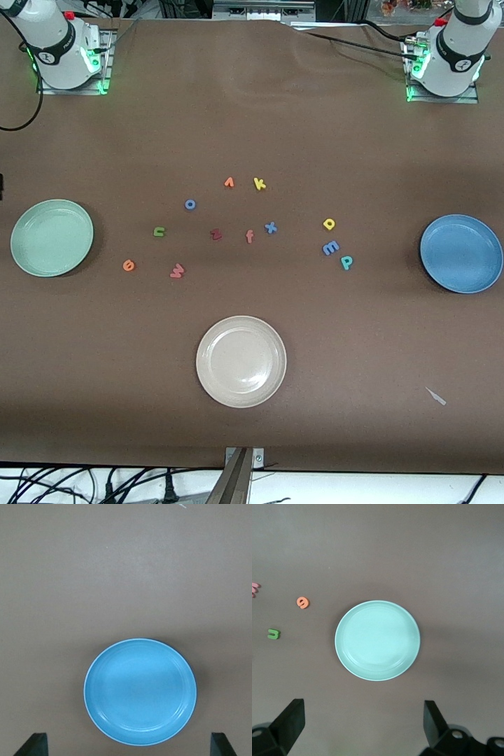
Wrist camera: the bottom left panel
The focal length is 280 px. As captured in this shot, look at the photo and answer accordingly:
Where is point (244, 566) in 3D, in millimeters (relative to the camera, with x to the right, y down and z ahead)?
(203, -108, 460)

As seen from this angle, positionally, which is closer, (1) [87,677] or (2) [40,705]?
(1) [87,677]

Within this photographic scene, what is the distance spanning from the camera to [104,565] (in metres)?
0.481

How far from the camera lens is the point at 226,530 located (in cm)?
45.4

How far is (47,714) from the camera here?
0.526 meters

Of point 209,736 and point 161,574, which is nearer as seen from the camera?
point 161,574

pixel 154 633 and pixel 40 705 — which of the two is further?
pixel 40 705

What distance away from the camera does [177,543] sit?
0.465 meters

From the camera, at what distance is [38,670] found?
516 millimetres

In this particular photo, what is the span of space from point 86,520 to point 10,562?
0.496 ft

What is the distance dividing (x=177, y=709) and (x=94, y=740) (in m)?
0.170

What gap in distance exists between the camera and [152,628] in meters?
0.488

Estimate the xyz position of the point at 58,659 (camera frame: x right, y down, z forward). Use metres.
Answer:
(-0.121, 0.054, 0.510)

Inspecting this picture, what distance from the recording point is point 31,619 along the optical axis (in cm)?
50.4

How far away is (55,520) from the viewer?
478 millimetres

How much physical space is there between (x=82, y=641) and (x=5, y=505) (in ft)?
0.865

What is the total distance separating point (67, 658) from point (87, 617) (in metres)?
0.083

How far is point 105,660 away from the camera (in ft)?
1.605

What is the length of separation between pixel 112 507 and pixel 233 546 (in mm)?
215

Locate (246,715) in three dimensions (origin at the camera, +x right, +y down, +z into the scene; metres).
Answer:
(0.225, 0.160, 0.493)

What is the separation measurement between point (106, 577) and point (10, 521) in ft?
0.614
